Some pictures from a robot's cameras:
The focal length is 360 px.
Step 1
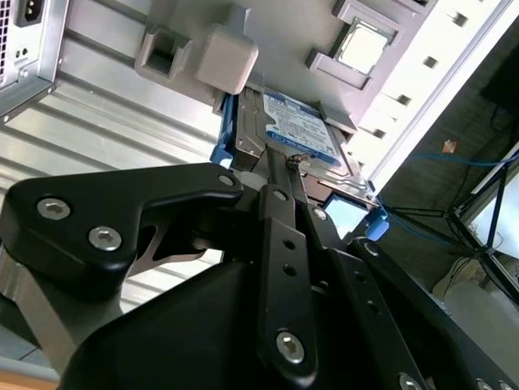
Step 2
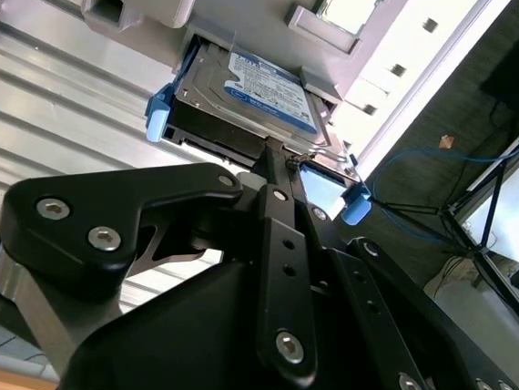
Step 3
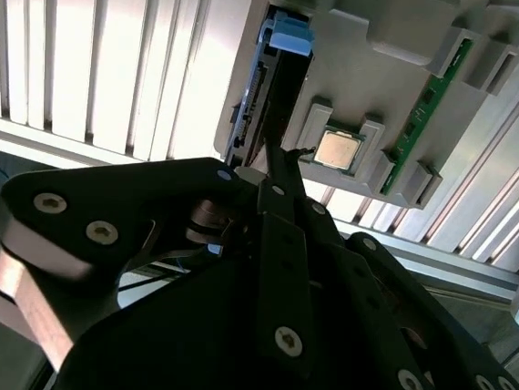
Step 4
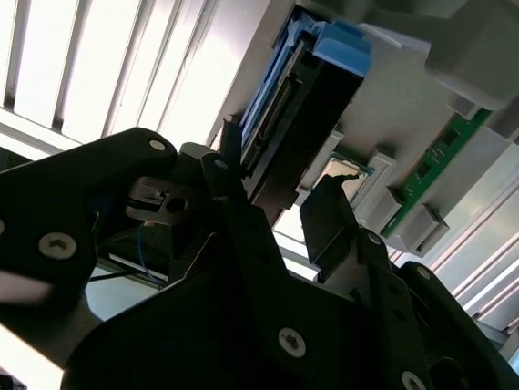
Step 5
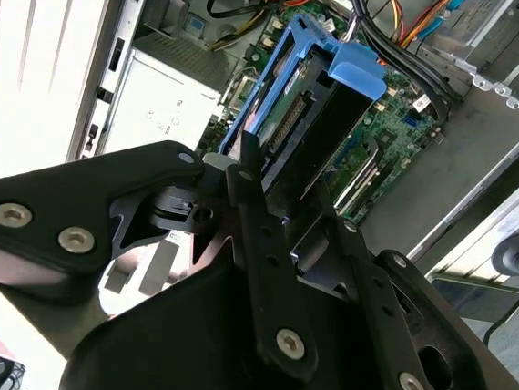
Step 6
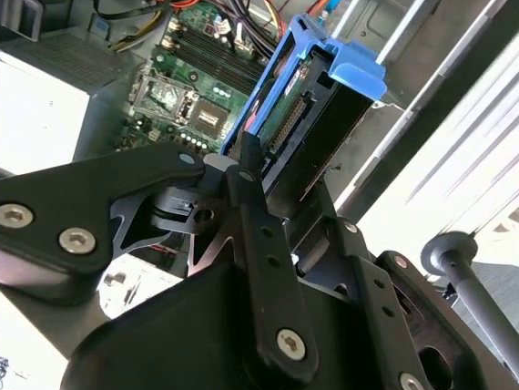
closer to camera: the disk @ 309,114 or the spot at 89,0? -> The disk @ 309,114
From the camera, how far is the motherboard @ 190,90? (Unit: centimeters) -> 43.0 centimetres
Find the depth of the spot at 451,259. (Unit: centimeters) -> 53.1 centimetres
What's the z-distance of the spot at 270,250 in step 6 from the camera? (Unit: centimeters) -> 8.5 centimetres
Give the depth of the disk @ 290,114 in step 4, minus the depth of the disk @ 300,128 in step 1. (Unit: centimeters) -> -15.9 centimetres
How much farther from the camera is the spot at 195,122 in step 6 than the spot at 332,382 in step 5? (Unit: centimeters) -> 38.1 centimetres
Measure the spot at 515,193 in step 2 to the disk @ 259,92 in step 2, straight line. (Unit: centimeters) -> 127.5 centimetres
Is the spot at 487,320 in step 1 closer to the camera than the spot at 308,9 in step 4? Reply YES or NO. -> NO
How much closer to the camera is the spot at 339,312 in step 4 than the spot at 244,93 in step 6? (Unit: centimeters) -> 34.4 centimetres
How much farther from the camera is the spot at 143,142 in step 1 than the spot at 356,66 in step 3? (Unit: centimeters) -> 7.8 centimetres
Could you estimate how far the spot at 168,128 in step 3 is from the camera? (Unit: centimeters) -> 33.1 centimetres
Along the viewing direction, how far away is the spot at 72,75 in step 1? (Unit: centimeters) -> 33.0 centimetres
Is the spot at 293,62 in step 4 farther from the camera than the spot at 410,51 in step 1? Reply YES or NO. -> NO
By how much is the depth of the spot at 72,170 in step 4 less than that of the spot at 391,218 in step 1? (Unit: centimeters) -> 135.8 centimetres
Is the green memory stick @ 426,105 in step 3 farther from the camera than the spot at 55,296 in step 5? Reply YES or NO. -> YES
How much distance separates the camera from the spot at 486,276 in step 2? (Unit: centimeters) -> 102.9 centimetres
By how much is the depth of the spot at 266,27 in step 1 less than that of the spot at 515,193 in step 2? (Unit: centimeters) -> 87.5 centimetres
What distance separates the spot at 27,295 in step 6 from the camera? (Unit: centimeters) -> 6.5 centimetres
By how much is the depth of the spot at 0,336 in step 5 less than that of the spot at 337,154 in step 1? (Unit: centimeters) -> 20.1 centimetres
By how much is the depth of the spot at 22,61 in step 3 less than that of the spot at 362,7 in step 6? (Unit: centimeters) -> 8.7 centimetres
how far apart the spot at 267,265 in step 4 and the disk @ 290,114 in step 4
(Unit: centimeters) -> 5.8 centimetres
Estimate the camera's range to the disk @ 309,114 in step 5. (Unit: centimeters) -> 12.4 centimetres
